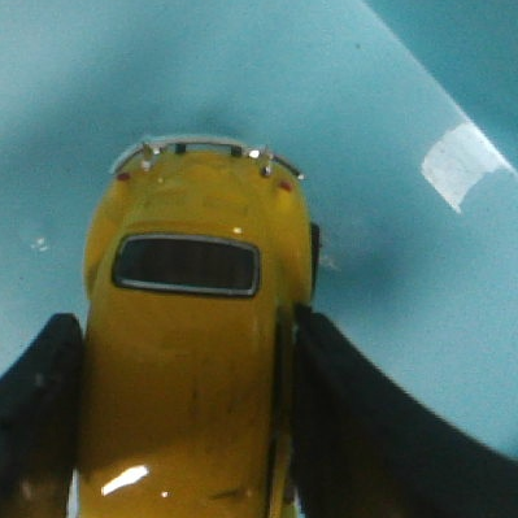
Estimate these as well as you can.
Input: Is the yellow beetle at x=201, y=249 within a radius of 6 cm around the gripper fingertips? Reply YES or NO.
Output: YES
